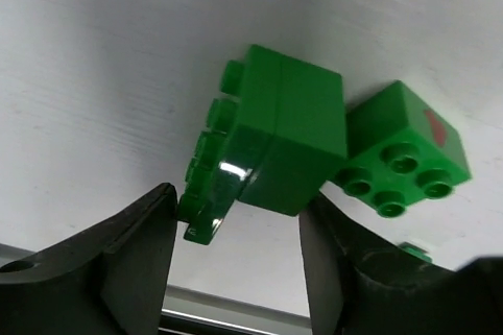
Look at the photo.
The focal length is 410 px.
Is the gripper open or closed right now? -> The gripper is open, with a gap between its two fingers.
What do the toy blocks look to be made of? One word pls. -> Plastic
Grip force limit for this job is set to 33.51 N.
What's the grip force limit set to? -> 33.51 N
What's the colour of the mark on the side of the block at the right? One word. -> Red
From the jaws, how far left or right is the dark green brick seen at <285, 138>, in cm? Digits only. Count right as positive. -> 1.4
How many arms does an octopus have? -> Eight arms
